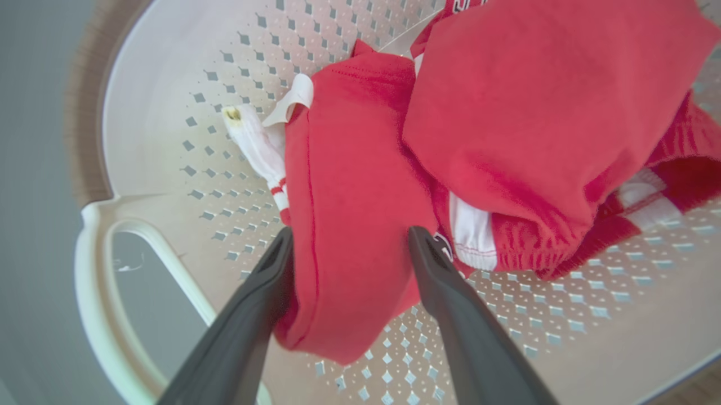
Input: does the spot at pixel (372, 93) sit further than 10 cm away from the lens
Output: yes
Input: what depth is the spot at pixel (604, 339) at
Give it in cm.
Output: 11.2 cm
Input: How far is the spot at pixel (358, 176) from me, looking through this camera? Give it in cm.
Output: 12.6 cm
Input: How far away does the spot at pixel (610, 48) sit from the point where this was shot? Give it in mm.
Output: 99 mm
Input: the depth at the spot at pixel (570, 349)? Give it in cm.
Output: 11.8 cm
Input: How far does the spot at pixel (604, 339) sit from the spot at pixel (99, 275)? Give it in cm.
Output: 20.5 cm
